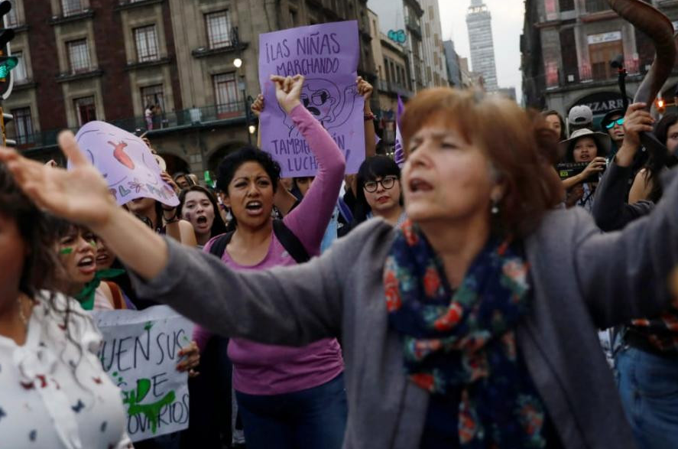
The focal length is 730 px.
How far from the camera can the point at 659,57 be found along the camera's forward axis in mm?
3005

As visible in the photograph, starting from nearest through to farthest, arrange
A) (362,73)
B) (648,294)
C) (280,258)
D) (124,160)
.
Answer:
(648,294), (280,258), (124,160), (362,73)

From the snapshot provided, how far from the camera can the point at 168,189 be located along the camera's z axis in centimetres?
438

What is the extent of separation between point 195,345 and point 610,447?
2275 millimetres

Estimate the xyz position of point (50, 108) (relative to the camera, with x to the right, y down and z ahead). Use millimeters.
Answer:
(-13554, -5446, 33525)

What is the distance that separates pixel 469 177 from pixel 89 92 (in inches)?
1328

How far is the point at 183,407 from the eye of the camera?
3.66 meters

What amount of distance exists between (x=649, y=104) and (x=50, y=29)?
1353 inches

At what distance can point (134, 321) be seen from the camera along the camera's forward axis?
137 inches

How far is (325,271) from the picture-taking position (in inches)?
80.2

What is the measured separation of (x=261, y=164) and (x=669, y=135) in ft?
7.16

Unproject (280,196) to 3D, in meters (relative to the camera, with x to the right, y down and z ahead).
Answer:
(-0.43, -0.20, 5.37)

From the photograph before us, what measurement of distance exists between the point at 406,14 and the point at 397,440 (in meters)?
67.8

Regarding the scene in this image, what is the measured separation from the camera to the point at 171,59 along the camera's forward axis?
103 ft

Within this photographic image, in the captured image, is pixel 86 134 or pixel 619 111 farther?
pixel 619 111

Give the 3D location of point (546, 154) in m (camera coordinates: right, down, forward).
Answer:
(0.57, -0.19, 2.04)

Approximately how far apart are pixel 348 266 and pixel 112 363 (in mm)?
1885

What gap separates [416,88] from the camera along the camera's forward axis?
236 ft

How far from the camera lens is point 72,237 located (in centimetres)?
326

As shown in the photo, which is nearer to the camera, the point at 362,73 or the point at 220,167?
the point at 220,167

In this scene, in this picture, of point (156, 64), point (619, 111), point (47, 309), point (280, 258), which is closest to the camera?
point (47, 309)

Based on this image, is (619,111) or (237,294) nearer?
(237,294)

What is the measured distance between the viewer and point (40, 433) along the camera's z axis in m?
1.76
